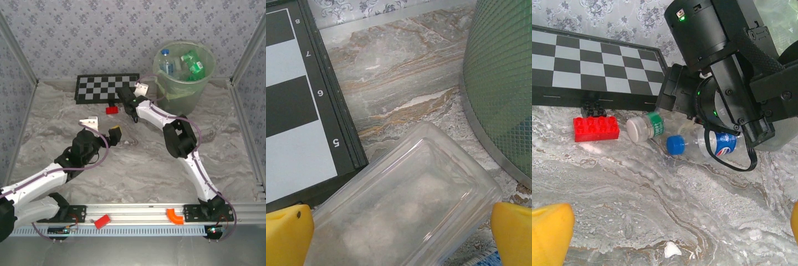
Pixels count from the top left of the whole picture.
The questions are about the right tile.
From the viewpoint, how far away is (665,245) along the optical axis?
26.4 centimetres

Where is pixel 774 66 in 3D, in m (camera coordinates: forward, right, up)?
(0.147, 0.077, 0.047)

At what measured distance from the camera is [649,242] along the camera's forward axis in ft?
0.857

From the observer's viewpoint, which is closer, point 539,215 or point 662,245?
point 539,215

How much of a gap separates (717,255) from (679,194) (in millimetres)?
92

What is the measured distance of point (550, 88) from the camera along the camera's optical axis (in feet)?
1.088

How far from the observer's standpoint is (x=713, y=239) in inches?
11.28

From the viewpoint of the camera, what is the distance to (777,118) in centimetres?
15.9

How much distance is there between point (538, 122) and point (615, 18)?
28.7cm

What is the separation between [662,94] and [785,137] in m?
0.274

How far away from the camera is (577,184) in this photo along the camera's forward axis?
285mm

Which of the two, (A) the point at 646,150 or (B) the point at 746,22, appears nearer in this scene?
(B) the point at 746,22

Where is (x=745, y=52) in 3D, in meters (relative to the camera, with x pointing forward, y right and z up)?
(0.163, 0.061, 0.062)

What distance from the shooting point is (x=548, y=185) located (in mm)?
273

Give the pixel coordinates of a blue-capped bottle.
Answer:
(702, 145)

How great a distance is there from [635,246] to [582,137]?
167mm

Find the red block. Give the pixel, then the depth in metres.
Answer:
(596, 127), 0.333 metres

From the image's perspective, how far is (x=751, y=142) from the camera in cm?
19.4

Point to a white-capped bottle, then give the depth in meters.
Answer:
[645,126], 0.338 meters

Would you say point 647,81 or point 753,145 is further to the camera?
point 647,81
